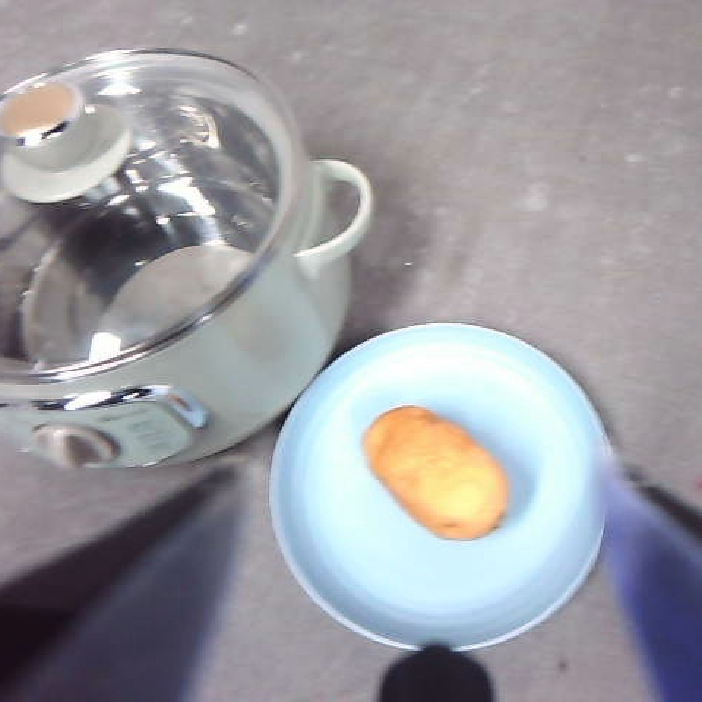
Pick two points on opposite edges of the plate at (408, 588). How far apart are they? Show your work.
Physical size ~ 19.2 cm
Edge pixels: (428, 643), (447, 324)
Size in pixels = sqrt((447 - 428)**2 + (643 - 324)**2) = 320 px
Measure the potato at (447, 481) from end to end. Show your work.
Physical size ~ 8.9 cm
Edge pixels: (381, 415), (494, 528)
Size in pixels = sqrt((494 - 381)**2 + (528 - 415)**2) = 160 px
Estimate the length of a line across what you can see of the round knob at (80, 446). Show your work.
Physical size ~ 4.2 cm
Edge pixels: (37, 446), (116, 446)
Size in pixels = 116 - 37 = 79 px
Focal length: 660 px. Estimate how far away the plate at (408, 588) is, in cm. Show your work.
Depth = focal length * physical size / size in pixels = 660 * 19.2 / 320 = 39.6 cm
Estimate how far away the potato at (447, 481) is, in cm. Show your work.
Depth = focal length * physical size / size in pixels = 660 * 8.9 / 160 = 36.7 cm
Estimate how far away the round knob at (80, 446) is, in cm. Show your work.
Depth = focal length * physical size / size in pixels = 660 * 4.2 / 79 = 35.1 cm
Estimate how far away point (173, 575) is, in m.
0.097
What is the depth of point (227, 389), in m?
0.366
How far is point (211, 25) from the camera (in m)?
0.669
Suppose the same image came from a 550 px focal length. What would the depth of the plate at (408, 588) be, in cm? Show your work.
Depth = focal length * physical size / size in pixels = 550 * 19.2 / 320 = 33.0 cm
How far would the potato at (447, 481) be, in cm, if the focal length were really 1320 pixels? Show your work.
Depth = focal length * physical size / size in pixels = 1320 * 8.9 / 160 = 73.4 cm
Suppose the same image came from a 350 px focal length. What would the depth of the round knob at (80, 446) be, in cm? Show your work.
Depth = focal length * physical size / size in pixels = 350 * 4.2 / 79 = 18.6 cm
